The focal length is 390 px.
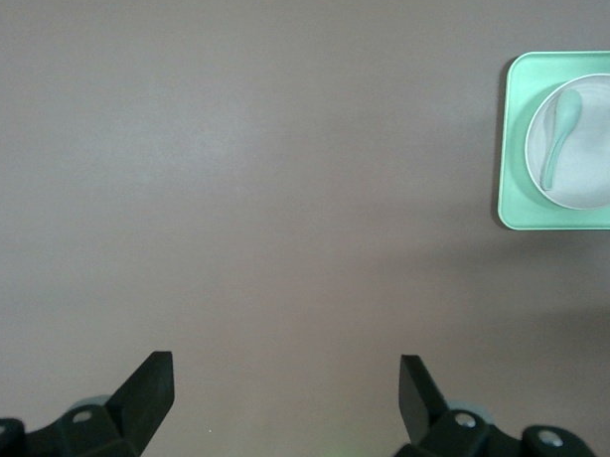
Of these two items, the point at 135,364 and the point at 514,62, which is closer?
the point at 514,62

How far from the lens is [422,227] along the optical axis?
24.18 inches

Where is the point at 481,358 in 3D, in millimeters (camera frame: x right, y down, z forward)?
(299, 220, 643)

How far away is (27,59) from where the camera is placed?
594 millimetres

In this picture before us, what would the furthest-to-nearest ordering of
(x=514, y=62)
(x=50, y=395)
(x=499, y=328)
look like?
(x=50, y=395) > (x=499, y=328) > (x=514, y=62)

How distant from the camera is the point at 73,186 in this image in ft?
2.041

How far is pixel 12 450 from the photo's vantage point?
9.6 centimetres

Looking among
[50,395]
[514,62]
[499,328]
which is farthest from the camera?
[50,395]

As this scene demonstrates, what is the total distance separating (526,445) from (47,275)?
73.6 centimetres

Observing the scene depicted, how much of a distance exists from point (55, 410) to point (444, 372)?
0.687 m

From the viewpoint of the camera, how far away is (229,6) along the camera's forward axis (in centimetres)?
57.4

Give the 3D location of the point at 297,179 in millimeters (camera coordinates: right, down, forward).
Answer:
(-11, -77, 609)

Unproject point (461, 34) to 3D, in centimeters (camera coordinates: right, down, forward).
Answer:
(23.4, -29.0, 56.9)

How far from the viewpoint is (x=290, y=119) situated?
1.955 feet

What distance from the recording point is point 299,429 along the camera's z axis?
2.211 ft

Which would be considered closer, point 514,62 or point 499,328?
point 514,62

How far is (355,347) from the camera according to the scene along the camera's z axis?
648 mm

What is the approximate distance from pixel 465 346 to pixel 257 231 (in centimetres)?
39.7

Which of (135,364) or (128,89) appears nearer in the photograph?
(128,89)

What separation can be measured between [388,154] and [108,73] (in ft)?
1.477

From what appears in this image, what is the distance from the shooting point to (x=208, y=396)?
67.0 centimetres

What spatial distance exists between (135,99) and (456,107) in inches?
19.49

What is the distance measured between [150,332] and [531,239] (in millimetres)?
649
